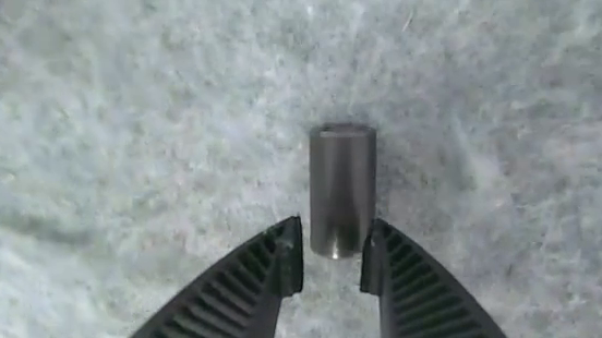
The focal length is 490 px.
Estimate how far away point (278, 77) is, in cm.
13.6
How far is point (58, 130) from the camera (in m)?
0.139
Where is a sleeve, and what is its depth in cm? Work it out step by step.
Pixel: (342, 178)
Edge pixels: (310, 190), (375, 190)
Size in the image = 375 − 310 = 65 px
Actual size ≈ 1.7 cm
Distance from the camera = focal length × actual size / size in the image = 490 × 1.7 / 65 = 12.8 cm
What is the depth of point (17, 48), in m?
0.136
